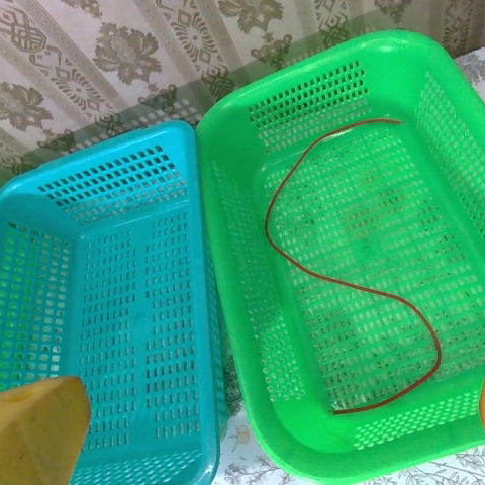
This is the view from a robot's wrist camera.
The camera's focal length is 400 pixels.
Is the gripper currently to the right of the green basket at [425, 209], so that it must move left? No.
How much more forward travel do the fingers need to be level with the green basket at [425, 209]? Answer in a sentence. The axial distance from the jaws to the green basket at [425, 209] is 31.6 cm.
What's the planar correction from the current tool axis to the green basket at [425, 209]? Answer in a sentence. Aligning the claw with the green basket at [425, 209] in the gripper frame takes 15.4 cm right and 7.1 cm down.
